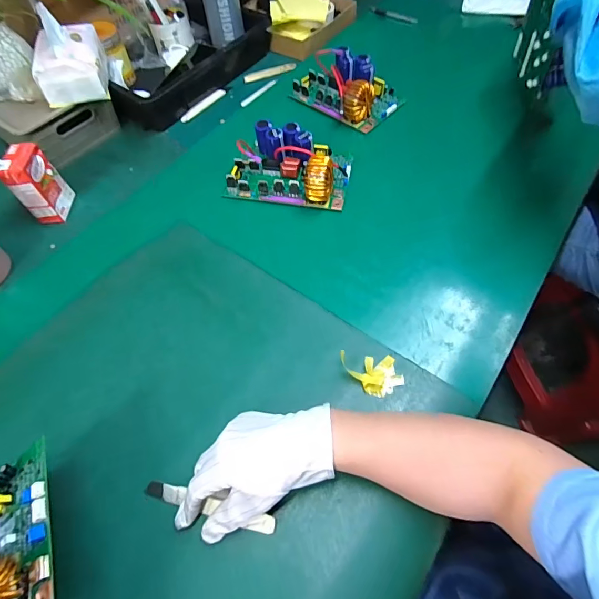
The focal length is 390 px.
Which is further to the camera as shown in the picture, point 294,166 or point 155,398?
point 294,166

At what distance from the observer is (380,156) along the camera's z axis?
0.634m

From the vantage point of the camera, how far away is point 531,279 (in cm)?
49.3

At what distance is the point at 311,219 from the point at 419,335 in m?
0.232

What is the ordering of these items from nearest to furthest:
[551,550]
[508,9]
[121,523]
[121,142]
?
[551,550] < [121,523] < [121,142] < [508,9]

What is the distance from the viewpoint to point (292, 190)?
0.590 m

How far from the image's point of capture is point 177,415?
0.453 m

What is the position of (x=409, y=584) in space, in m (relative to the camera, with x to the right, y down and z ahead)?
(0.098, 0.253, 0.368)

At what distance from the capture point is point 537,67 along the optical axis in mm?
596

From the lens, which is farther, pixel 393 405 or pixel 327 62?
pixel 327 62

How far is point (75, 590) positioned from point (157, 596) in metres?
0.073

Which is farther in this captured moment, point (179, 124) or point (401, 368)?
point (179, 124)

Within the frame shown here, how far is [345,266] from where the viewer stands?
54.3cm

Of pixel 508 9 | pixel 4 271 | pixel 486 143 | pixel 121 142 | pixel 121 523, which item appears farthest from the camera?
pixel 508 9

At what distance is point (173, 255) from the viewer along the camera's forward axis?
0.562 meters

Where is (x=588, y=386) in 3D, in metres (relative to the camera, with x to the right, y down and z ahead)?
(0.621, 0.183, 0.848)

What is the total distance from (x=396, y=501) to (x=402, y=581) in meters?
0.062

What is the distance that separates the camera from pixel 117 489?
407 millimetres

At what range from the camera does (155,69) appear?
0.833 m

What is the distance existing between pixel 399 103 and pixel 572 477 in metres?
0.635

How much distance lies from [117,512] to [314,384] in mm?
232

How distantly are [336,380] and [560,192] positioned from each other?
44.2 cm

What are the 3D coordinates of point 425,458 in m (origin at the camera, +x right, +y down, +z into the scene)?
(0.112, 0.140, 0.357)
